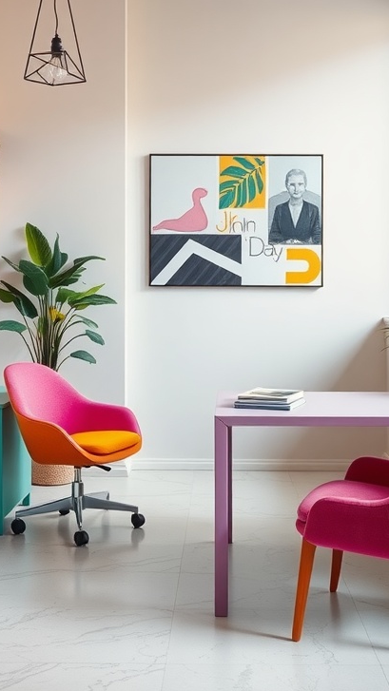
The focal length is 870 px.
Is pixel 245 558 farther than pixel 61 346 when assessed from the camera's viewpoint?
No

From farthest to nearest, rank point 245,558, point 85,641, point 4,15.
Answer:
point 4,15 > point 245,558 > point 85,641

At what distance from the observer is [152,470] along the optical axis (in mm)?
5908

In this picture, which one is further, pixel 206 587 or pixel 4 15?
pixel 4 15

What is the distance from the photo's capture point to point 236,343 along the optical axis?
585cm

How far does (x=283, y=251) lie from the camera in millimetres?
5750

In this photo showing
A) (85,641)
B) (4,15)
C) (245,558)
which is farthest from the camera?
(4,15)

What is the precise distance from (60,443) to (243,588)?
3.71 ft

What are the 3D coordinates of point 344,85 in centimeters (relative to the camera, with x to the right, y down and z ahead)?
(99, -173, 572)

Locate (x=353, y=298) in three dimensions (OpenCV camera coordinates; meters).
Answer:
(1.06, -0.31, 5.81)

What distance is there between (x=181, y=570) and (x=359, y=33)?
3.73 meters

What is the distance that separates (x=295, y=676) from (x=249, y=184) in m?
3.58

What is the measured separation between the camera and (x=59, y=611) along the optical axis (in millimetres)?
3407

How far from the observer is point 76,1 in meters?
5.55

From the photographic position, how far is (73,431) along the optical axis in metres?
4.79

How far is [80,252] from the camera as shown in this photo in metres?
5.68

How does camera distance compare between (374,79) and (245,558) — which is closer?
(245,558)

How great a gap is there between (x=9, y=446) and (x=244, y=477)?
1733 mm

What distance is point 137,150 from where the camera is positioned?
227 inches

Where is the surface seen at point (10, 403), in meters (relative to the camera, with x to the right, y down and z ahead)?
(-0.93, 0.29, 4.45)

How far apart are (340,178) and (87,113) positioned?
1706 mm

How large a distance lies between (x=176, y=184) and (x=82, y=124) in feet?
2.37

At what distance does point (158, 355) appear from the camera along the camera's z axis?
19.2 feet
